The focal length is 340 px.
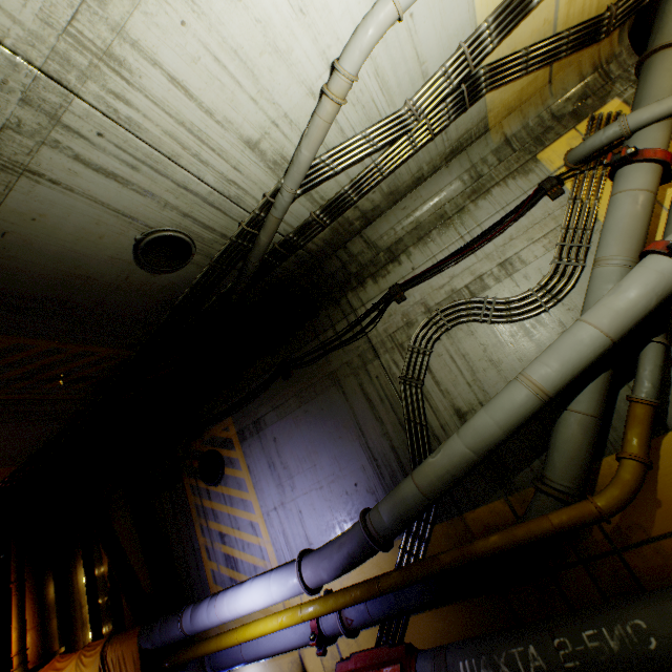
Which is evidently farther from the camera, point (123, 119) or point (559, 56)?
point (559, 56)

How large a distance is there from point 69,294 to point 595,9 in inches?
335

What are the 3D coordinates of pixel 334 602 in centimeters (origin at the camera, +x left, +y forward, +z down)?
(2, 507, 401)

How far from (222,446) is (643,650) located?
7470mm

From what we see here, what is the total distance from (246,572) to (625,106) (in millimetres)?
10922

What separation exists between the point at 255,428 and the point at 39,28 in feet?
22.2

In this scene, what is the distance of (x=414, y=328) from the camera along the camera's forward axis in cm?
627

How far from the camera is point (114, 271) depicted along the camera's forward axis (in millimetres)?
5000

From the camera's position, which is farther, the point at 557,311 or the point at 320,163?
the point at 557,311

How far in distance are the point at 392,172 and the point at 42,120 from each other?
4.53 metres

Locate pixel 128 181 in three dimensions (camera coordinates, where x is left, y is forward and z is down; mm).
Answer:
(2457, 3980, -1835)

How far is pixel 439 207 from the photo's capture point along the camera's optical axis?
6.40 m

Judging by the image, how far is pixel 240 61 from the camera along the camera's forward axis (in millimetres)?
3439

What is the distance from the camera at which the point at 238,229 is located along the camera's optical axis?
518 centimetres

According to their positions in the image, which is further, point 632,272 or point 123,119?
point 632,272

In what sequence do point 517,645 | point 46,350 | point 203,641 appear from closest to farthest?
point 517,645, point 46,350, point 203,641

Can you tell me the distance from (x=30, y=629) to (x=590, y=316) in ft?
46.1

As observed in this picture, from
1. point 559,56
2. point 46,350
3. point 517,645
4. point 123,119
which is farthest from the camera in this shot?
point 46,350

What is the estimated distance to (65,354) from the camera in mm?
6094

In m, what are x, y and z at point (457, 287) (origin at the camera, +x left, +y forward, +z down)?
(-2.17, 6.02, -0.87)

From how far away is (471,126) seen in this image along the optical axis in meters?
5.52

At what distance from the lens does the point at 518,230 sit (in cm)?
569

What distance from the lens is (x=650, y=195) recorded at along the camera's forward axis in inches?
172
